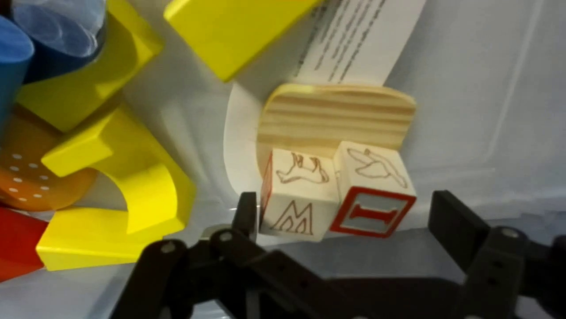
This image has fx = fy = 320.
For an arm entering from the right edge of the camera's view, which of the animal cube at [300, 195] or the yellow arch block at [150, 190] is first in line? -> The animal cube.
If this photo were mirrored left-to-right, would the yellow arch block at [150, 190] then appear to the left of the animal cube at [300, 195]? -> No.
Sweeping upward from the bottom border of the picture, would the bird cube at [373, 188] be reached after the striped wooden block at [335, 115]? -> No.
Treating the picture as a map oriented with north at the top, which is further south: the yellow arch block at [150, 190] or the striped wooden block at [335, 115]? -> The yellow arch block.
